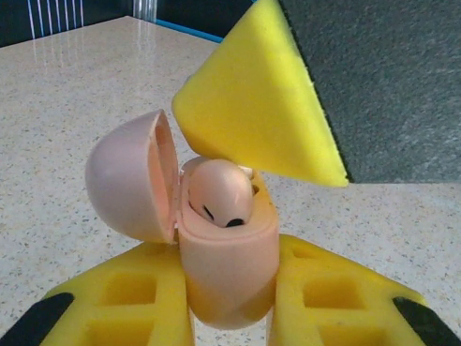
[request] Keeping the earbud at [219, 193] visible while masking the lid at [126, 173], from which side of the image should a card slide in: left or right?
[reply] Left
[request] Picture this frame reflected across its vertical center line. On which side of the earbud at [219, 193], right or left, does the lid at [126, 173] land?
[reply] Right
